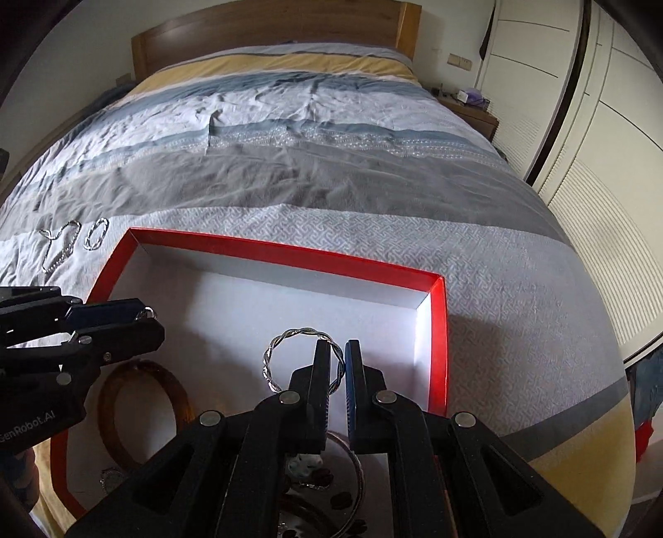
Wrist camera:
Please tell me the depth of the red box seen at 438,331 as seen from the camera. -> 0.112 metres.
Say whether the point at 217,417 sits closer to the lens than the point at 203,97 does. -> Yep.
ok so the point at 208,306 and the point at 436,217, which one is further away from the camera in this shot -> The point at 436,217.
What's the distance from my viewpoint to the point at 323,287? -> 0.147 metres.
